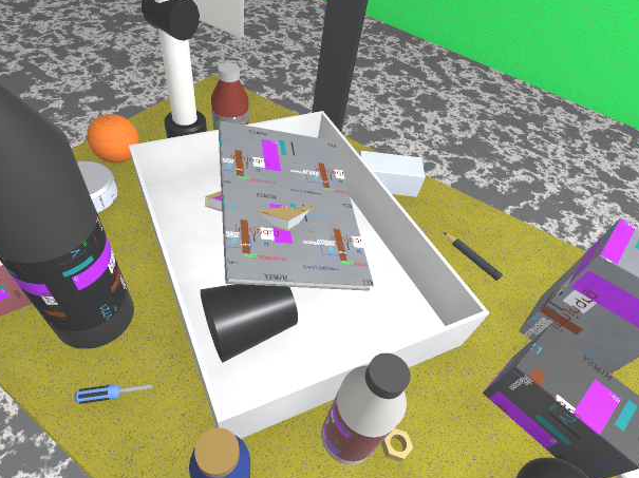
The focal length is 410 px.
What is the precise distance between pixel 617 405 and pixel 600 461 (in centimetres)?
5.4

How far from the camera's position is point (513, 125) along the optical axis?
2193 millimetres

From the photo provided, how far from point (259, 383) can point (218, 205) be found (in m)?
0.21

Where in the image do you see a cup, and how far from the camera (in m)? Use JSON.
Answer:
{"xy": [246, 316], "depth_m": 0.406}

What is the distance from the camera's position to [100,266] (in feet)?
1.23

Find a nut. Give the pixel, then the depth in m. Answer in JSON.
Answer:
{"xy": [403, 441], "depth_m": 0.412}

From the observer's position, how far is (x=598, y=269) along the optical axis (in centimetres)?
42.7

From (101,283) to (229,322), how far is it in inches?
5.08

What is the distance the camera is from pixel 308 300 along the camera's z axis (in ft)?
1.69

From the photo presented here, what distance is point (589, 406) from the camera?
397mm

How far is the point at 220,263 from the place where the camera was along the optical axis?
20.97 inches

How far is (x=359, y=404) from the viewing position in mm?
310

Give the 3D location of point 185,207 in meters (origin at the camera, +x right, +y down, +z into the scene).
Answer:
(-0.198, -0.045, 0.590)

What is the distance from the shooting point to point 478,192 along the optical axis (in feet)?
5.89

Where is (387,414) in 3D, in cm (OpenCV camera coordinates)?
(4.9, 13.2, 30.7)
